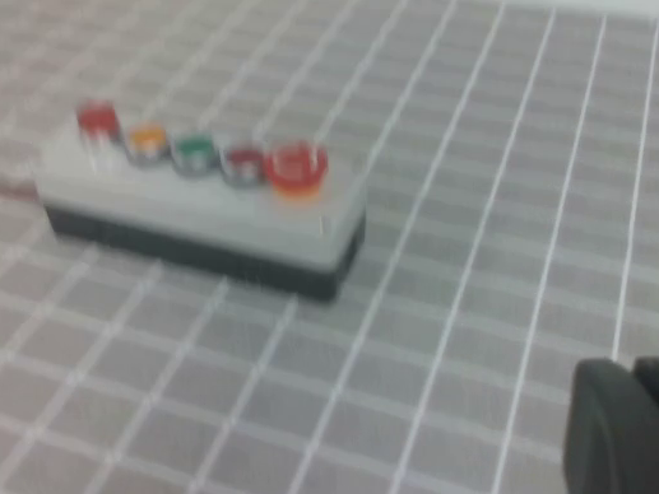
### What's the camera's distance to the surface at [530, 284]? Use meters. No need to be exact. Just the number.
0.49

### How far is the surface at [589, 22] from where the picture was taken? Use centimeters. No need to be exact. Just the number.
74

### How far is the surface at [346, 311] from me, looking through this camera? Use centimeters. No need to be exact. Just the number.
48

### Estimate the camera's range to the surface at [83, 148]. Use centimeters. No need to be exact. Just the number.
49

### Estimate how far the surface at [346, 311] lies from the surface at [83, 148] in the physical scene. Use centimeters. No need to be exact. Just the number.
19

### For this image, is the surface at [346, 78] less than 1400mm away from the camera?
Yes.

